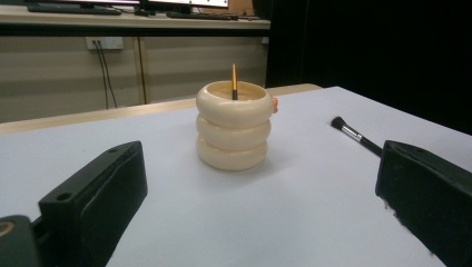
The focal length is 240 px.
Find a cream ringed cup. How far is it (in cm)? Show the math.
Pixel: (234, 132)
Endpoints: (196, 125), (268, 125)
Size in the image = 268 - 196 = 72 px
Physical size ≈ 9.3 cm
Distance = focal length × physical size / size in the image = 240 × 9.3 / 72 = 31.0 cm
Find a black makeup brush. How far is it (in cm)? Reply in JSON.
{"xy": [355, 135], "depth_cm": 42.9}
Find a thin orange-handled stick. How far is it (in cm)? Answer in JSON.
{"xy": [234, 81], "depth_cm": 34.1}
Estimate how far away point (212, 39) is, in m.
1.628
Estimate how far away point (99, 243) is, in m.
0.062
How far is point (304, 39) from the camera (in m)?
1.519
